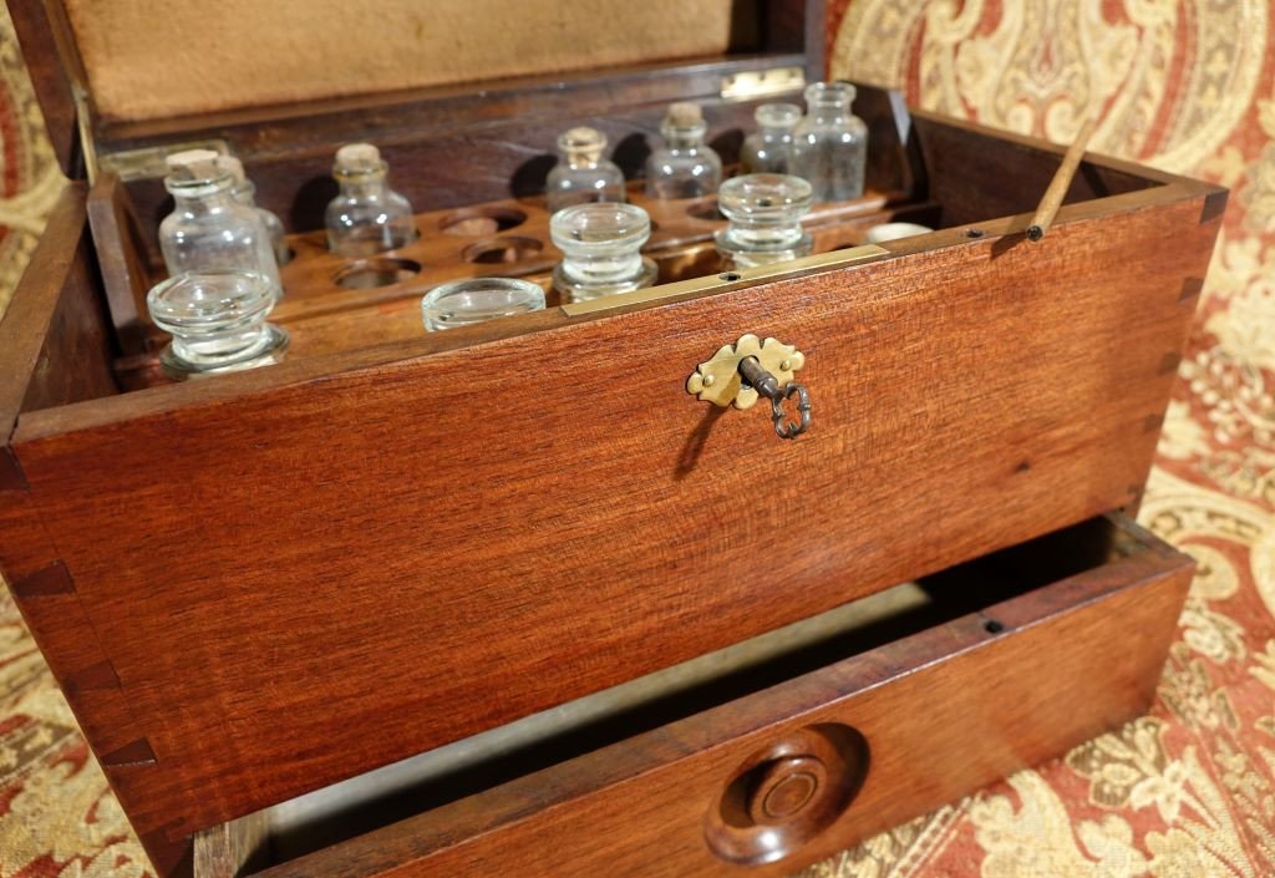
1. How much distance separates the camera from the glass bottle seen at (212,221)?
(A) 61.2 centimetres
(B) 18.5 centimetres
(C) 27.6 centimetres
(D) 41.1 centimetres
D
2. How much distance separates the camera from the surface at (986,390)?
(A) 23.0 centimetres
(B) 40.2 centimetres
B
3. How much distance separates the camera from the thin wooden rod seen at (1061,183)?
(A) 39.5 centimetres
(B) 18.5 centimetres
A
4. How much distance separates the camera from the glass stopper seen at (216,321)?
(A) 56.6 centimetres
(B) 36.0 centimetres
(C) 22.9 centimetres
B
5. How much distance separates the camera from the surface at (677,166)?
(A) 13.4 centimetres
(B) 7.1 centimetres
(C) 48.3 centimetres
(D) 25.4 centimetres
C
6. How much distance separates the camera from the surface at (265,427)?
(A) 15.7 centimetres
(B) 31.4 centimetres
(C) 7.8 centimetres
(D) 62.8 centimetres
B
